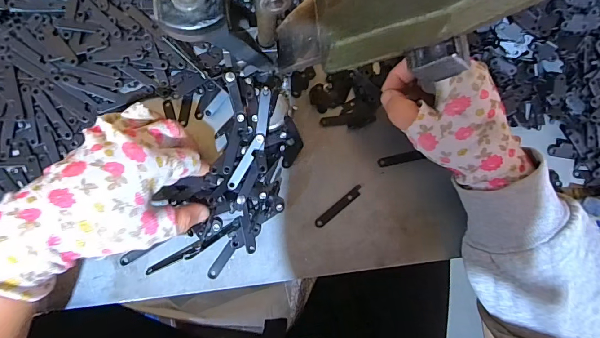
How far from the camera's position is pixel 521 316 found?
0.956 ft

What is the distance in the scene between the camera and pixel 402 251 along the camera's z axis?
1.072ft

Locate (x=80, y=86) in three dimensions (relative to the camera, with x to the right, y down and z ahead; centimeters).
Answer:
(-19.4, -7.3, 31.7)

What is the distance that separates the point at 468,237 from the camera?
0.315m

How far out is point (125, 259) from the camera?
304 millimetres

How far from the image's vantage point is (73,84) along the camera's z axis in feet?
1.036

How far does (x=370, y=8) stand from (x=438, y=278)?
0.471 m

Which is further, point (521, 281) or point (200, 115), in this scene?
point (200, 115)

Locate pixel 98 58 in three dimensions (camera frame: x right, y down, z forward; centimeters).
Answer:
(-18.1, -9.9, 32.3)

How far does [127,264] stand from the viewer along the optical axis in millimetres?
303

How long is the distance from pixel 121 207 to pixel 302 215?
152mm

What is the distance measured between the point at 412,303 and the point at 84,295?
417 mm

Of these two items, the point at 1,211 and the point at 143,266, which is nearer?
the point at 1,211

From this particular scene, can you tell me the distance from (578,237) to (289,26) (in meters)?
0.270

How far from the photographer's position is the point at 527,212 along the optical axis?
27.1 centimetres

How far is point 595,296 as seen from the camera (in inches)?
10.85

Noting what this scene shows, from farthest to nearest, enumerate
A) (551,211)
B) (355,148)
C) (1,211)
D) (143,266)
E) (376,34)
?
(355,148)
(143,266)
(551,211)
(1,211)
(376,34)

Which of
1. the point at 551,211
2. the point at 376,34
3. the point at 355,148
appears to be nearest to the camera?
the point at 376,34

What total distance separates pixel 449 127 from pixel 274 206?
6.21 inches

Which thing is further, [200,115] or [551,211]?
[200,115]

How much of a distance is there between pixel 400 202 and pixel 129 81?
272 mm

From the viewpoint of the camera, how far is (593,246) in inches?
11.22

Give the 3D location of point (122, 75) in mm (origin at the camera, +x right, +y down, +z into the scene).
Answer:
(-160, -84, 325)
